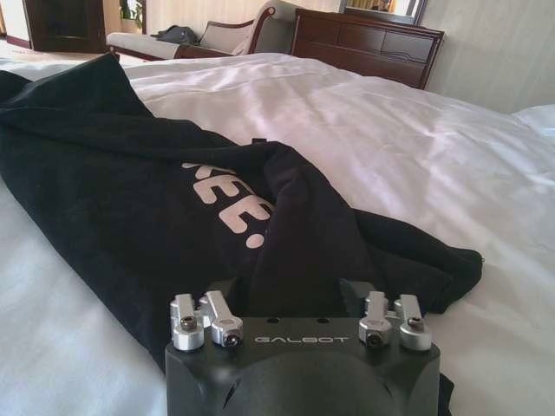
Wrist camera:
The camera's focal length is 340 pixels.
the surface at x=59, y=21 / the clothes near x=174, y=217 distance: 4.908 meters
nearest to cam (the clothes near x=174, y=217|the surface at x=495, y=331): The surface at x=495, y=331
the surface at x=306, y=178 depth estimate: 0.292 meters
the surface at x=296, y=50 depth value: 2.851 meters
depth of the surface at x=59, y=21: 3.911 meters
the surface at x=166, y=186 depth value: 0.281 meters
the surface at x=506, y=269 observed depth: 0.272 meters
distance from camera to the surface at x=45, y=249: 0.213 meters
